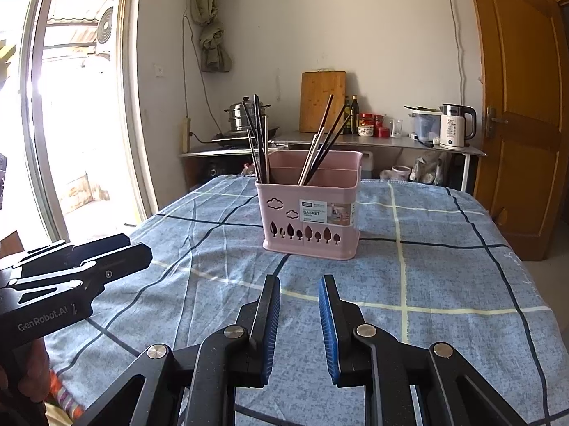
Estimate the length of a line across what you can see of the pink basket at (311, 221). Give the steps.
Real size: about 13.9 cm
Opposite edges: (259, 203), (355, 206)
Apparent size = sqrt((355 - 259)^2 + (206 - 203)^2) = 96 px
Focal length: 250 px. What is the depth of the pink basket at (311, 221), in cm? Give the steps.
Distance from the camera = focal length * real size / apparent size = 250 * 13.9 / 96 = 36.2 cm
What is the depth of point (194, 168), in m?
1.628
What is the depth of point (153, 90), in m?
1.187
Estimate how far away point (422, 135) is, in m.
1.312
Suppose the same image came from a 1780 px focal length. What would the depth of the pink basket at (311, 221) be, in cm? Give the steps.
Distance from the camera = focal length * real size / apparent size = 1780 * 13.9 / 96 = 257.7 cm
